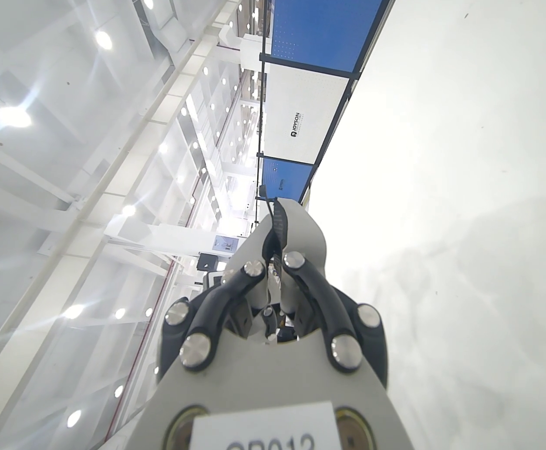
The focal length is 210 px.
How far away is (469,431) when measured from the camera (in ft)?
0.37

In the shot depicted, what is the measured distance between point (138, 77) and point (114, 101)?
0.84m

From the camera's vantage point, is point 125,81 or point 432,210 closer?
point 432,210

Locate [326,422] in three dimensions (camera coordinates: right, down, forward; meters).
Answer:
(0.013, 0.048, 0.049)

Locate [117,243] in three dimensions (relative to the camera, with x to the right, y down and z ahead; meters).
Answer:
(-2.903, 0.339, 3.737)

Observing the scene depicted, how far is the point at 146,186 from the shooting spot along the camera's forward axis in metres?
4.43

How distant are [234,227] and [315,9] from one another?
5.07 m

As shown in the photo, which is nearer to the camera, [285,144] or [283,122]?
[283,122]

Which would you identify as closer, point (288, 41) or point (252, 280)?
point (252, 280)

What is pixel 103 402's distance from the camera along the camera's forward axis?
402.8cm

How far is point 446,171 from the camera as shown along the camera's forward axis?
0.16 metres

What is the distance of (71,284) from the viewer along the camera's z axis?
3.04 meters

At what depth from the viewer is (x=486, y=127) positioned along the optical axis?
0.13m

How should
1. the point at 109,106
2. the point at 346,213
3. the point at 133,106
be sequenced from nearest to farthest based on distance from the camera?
the point at 346,213
the point at 109,106
the point at 133,106

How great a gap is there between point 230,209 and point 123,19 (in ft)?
14.60

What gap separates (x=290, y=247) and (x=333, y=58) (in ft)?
8.51

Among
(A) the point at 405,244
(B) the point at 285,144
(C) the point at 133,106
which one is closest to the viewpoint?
(A) the point at 405,244

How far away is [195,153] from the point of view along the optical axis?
566.3 centimetres

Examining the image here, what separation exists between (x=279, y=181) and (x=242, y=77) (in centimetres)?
446.2

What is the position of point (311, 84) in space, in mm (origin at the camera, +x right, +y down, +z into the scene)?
(461, -1628, 2169)

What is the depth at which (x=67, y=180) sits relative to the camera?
3154 mm

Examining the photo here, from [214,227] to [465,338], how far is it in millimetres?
6480

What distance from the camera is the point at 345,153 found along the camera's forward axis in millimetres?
415
